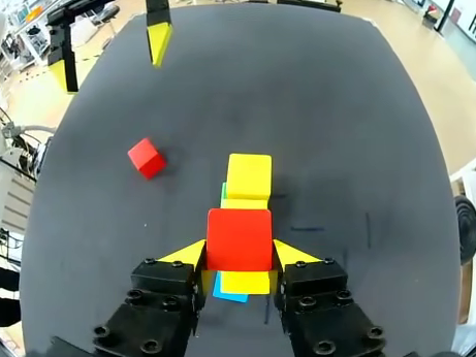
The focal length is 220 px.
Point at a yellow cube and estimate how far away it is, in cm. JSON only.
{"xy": [248, 171], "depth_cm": 15.1}
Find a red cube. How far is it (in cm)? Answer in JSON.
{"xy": [145, 156], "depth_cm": 22.6}
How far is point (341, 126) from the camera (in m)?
0.277
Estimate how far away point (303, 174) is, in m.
0.247
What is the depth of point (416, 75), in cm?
150.3
